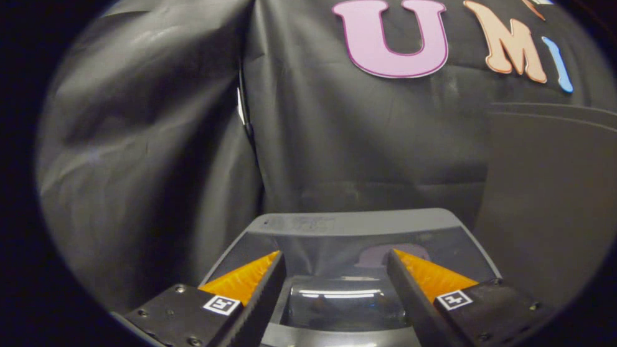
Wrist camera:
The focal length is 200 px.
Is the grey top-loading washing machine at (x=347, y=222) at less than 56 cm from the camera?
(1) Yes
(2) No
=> 1
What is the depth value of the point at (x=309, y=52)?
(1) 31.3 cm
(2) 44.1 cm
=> 2
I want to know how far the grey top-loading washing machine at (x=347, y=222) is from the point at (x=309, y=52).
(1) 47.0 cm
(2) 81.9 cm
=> 1
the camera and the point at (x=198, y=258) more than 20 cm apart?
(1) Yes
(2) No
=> 1
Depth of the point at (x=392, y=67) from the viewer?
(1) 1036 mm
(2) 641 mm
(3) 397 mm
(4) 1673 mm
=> 3
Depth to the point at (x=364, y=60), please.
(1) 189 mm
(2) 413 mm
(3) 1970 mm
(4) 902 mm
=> 2
